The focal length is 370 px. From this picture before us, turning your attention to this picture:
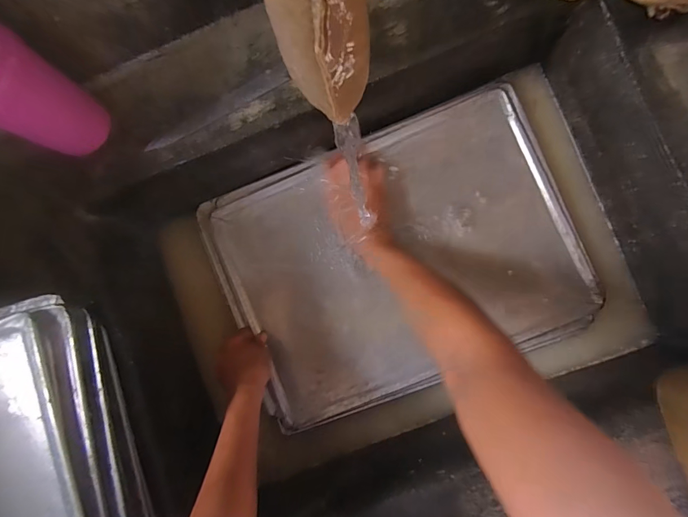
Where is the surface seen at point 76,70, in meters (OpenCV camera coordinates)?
(-0.303, -0.212, 0.423)

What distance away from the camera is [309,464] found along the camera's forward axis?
1.818 feet

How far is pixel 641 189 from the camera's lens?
0.44 meters

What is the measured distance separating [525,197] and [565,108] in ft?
0.45

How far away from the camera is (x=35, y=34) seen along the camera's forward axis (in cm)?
36.9

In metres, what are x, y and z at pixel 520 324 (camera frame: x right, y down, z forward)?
(0.242, 0.091, 0.513)

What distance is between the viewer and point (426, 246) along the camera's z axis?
20.52 inches

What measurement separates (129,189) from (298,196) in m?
0.21

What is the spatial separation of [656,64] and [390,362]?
0.46m

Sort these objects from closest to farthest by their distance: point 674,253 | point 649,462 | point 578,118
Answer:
point 649,462 < point 674,253 < point 578,118

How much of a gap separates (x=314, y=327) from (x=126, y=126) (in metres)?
0.35

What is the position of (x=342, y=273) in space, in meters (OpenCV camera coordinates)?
(-0.003, 0.021, 0.534)

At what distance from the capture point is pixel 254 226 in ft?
1.79

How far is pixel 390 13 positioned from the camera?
1.382ft

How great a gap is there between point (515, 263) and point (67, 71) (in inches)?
23.29

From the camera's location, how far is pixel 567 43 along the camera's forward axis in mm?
463

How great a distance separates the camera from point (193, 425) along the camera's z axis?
0.50 meters

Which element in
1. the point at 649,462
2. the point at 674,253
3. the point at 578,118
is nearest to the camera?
the point at 649,462

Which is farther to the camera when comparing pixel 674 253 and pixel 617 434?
pixel 674 253

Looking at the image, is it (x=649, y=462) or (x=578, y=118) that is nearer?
(x=649, y=462)

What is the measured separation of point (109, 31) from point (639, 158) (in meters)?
0.60

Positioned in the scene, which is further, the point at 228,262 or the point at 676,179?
the point at 228,262

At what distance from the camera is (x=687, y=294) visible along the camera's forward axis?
434mm
